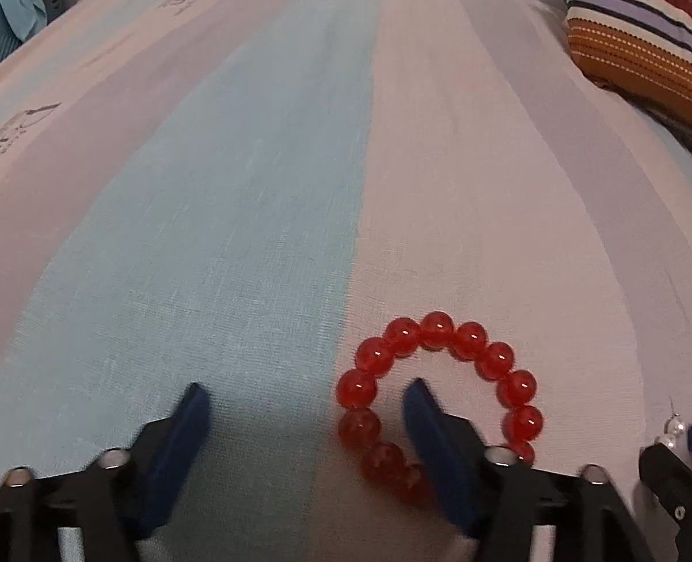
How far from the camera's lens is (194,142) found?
196mm

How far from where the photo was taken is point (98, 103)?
0.796ft

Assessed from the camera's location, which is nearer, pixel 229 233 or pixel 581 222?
pixel 229 233

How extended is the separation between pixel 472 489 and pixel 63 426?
5.47 inches

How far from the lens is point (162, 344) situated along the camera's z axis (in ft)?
0.392

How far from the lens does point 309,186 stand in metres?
0.176

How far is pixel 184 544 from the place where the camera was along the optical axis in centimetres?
8.0

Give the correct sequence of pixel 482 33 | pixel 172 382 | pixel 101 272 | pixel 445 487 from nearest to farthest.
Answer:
pixel 445 487 → pixel 172 382 → pixel 101 272 → pixel 482 33

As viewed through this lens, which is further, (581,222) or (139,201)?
(581,222)

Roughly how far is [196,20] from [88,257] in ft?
1.540

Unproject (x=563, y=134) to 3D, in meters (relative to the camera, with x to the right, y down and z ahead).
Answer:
(0.201, -0.134, 0.257)

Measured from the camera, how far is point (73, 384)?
104 millimetres

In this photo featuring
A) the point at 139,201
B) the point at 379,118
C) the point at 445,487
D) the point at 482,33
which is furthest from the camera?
the point at 482,33

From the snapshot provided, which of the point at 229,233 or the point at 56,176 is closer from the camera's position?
the point at 229,233

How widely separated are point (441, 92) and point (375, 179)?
0.150 meters

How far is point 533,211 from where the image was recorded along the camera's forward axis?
18.2 cm

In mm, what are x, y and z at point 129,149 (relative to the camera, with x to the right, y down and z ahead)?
(-142, -92, 193)

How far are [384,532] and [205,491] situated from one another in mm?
59

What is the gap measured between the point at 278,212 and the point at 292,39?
281 mm

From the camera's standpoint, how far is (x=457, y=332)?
128 millimetres

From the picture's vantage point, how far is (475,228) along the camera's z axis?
168 mm

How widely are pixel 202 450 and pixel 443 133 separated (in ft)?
0.748

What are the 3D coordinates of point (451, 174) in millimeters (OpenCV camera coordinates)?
(62, -62, 193)
